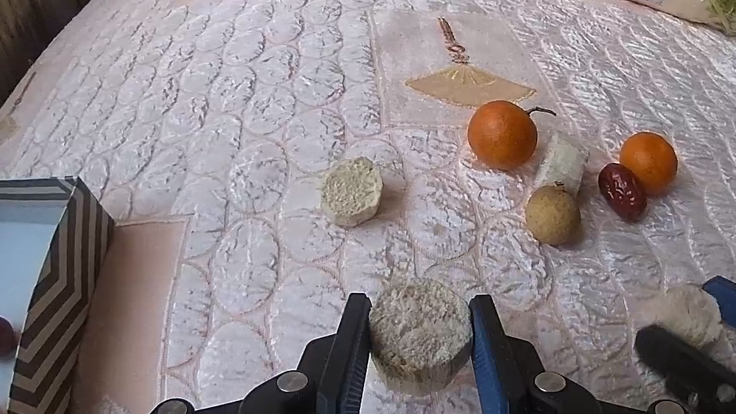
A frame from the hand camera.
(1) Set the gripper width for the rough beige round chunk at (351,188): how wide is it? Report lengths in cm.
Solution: Around 2.5 cm.
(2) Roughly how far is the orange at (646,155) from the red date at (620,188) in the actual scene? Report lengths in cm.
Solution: Around 2.4 cm.
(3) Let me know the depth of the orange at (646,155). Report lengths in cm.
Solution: Around 17.5 cm.
